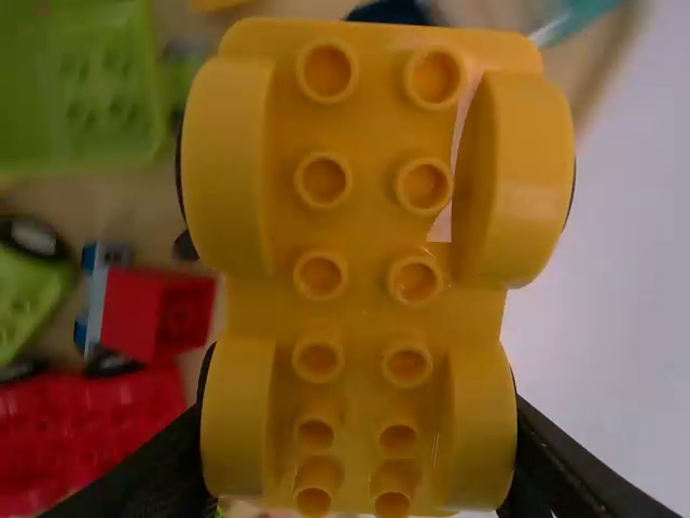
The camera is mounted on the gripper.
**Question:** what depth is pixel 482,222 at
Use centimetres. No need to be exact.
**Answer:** 6

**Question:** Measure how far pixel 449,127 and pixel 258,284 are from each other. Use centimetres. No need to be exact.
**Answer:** 4

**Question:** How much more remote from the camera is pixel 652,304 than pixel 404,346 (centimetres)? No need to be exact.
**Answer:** 13

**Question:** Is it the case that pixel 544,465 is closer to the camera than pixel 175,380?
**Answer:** yes

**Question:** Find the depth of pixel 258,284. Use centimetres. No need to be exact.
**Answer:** 7

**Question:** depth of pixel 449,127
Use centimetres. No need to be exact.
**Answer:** 7

